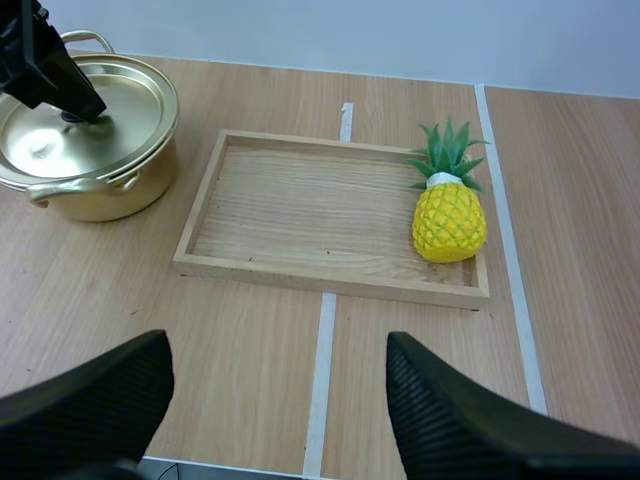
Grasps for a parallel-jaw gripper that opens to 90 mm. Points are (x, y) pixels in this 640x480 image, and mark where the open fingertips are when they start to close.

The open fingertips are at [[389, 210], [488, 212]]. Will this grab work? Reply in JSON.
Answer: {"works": true}

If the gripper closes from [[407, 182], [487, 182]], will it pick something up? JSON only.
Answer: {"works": true}

